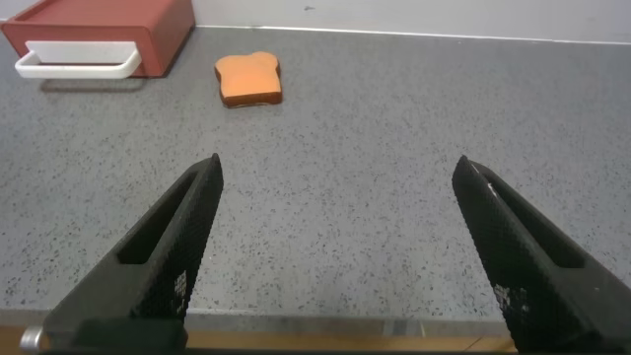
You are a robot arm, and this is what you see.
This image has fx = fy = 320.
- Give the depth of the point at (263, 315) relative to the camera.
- 25.2 cm
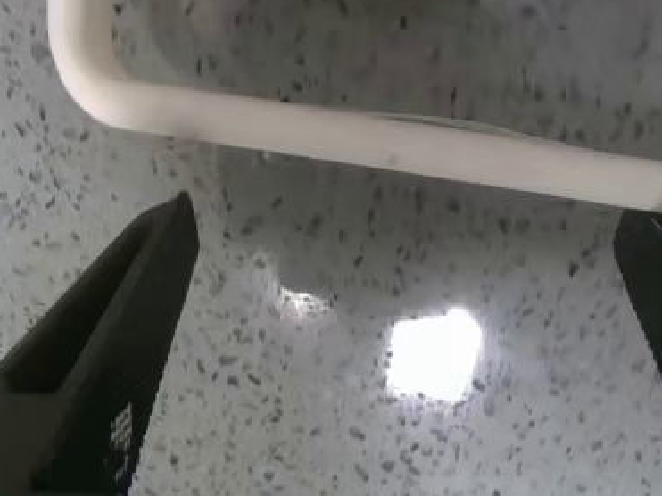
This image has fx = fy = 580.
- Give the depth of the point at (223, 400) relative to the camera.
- 17.2 cm
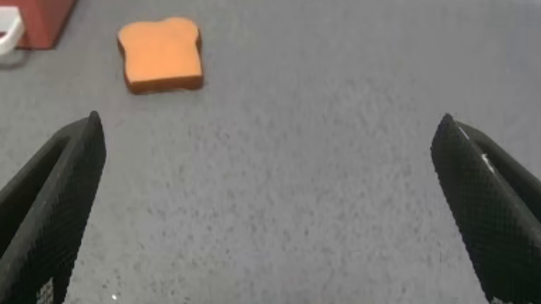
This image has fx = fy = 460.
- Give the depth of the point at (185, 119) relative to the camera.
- 46.1 cm
